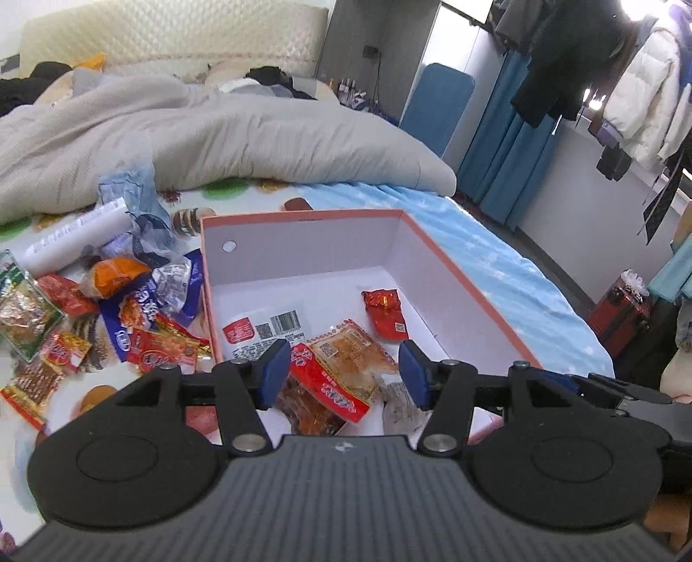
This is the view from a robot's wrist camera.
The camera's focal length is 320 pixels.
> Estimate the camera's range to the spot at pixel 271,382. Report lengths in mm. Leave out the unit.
104
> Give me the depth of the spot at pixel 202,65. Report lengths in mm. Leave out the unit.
1358
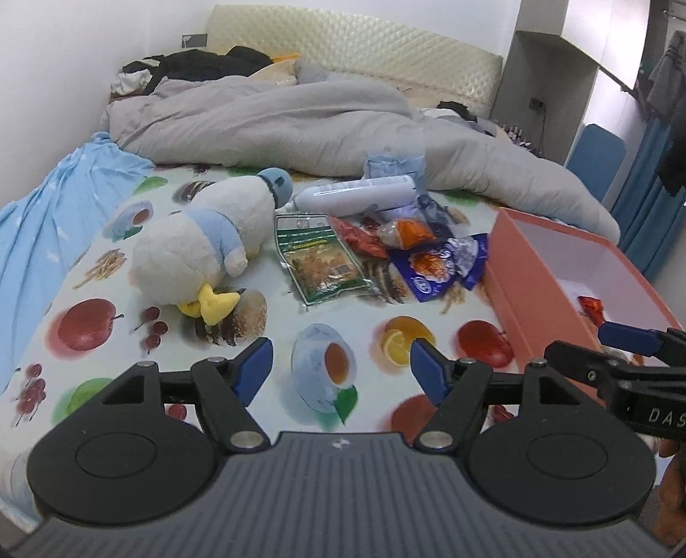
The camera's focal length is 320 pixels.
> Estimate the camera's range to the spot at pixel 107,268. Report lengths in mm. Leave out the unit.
360
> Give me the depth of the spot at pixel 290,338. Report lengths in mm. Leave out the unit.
347
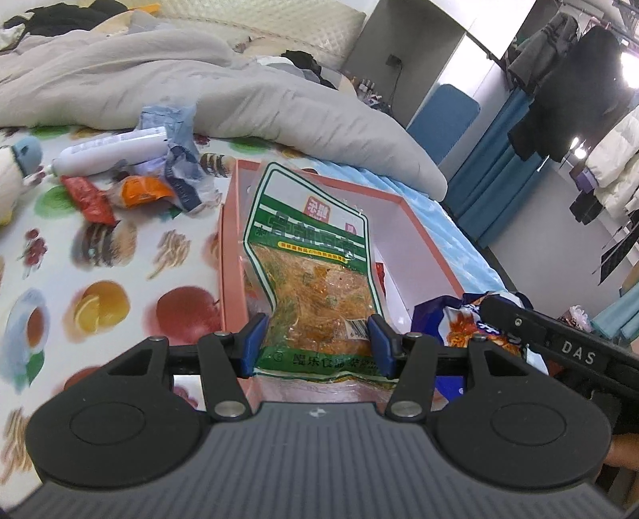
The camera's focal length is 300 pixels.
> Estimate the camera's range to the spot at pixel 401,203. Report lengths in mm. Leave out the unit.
526
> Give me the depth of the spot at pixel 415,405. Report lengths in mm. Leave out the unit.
60
